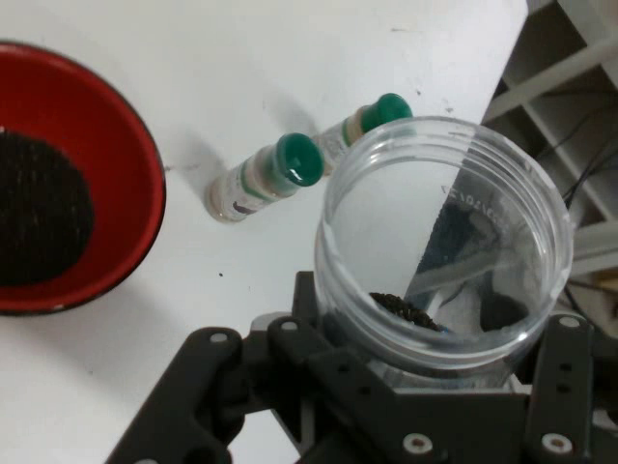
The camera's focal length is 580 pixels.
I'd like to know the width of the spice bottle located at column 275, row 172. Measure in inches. 1.4 inches
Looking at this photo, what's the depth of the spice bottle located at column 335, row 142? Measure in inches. 18.8 inches
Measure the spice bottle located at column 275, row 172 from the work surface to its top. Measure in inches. 4.0 inches
